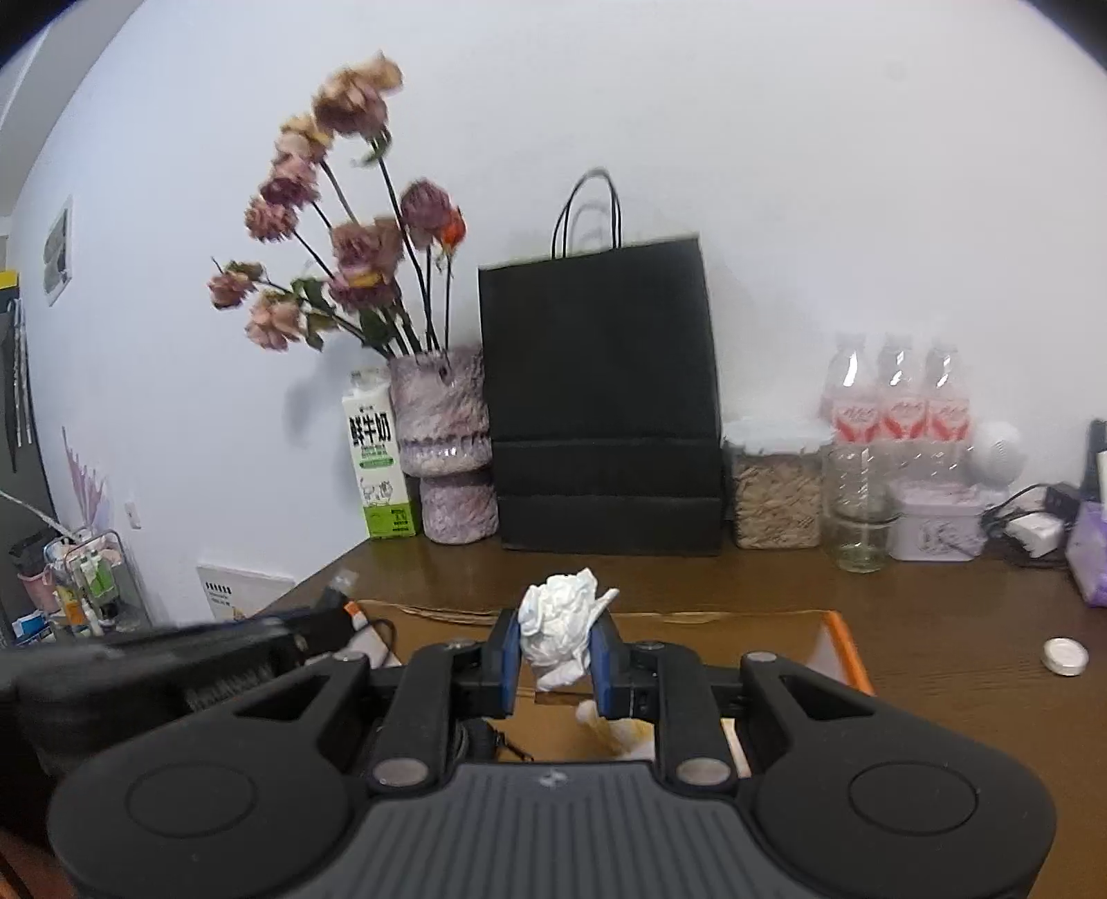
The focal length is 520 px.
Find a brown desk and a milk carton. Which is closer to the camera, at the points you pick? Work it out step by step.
Brown desk: at (933, 622), depth ≈ 34.3 cm
Milk carton: at (377, 459), depth ≈ 67.7 cm
Compare the depths: 34.3 < 67.7
Answer: brown desk
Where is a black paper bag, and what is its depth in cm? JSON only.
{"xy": [602, 414], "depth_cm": 54.2}
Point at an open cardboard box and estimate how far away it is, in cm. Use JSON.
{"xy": [840, 643], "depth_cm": 24.8}
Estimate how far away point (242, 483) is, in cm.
95.5
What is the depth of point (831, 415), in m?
0.524
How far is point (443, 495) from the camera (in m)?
0.643
